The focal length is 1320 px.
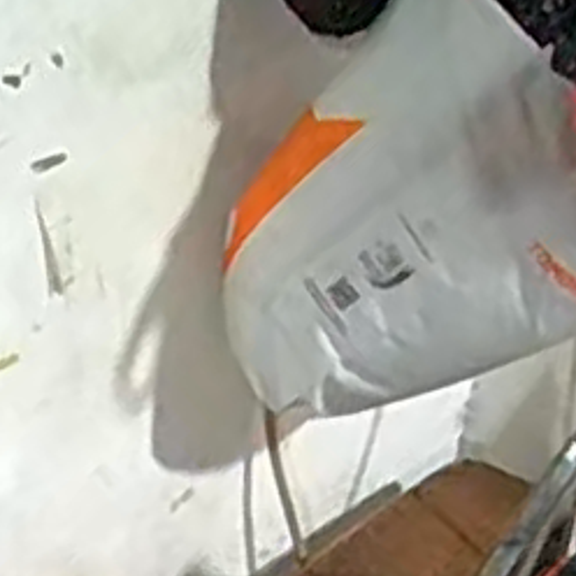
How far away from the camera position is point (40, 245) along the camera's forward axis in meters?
0.803

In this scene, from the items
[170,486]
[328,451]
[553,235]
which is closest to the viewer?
[553,235]

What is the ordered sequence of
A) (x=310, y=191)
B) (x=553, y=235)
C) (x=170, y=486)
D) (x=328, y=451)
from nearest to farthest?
(x=553, y=235)
(x=310, y=191)
(x=170, y=486)
(x=328, y=451)

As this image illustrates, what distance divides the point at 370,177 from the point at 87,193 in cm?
17.4

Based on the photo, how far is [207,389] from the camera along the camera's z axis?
1022mm

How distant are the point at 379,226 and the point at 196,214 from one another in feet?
0.524

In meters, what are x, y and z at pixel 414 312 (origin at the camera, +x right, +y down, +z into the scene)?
(0.079, 0.015, 0.819)

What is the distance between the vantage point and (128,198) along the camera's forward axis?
84.6cm

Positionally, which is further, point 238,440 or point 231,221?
point 238,440

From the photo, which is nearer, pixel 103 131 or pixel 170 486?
pixel 103 131

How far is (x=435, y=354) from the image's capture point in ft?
2.764

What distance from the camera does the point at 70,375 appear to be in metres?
0.864

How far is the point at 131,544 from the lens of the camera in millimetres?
997

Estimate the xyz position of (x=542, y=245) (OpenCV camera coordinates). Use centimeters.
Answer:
(14.7, -2.5, 76.2)

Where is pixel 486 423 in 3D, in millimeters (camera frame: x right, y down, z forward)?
(198, 135, 1302)

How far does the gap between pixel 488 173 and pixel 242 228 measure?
0.197m

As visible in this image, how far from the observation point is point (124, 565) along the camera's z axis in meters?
0.999

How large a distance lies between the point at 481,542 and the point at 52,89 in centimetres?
56.3

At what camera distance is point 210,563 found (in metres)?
1.077

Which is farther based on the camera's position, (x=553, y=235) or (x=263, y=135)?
(x=263, y=135)

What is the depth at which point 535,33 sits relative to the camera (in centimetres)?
73.7

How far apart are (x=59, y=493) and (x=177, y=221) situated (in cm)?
20.6

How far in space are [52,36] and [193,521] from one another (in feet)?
1.449
